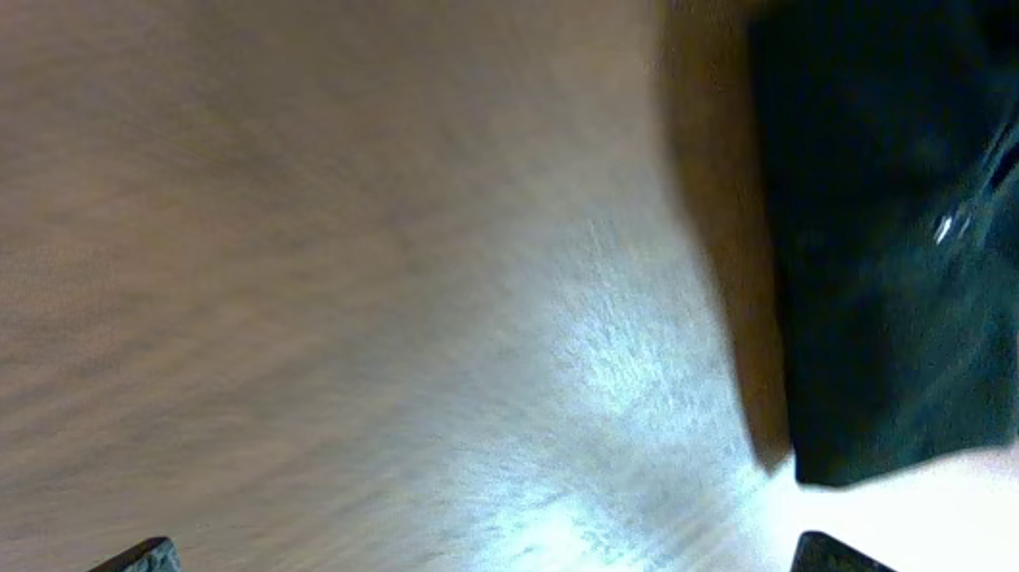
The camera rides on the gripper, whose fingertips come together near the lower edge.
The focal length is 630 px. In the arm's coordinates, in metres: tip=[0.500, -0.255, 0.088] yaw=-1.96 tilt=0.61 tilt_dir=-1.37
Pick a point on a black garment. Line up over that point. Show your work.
Black garment: at (933, 97)
Where the gripper would land: (319, 430)
Offset right in the image ≈ 0.202 m
Offset up in the image ≈ 0.108 m
Image right, in the arm's axes = (cos(yaw), sin(yaw)) = (cos(-1.96), sin(-1.96)) = (-0.379, -0.925)
Image up, in the arm's axes = (-sin(yaw), cos(yaw)) = (0.925, -0.379)
Move = offset right × image right + offset up × image up = 0.202 × (-0.379, -0.925) + 0.108 × (0.925, -0.379) = (0.023, -0.228) m
Goal = tip + move = (0.500, -0.255) + (0.023, -0.228) = (0.523, -0.483) m
Distance to move = √(0.023² + (-0.228)²) = 0.229 m
Lined up before the move (within 0.02 m)? 0.229 ≥ 0.02, so no
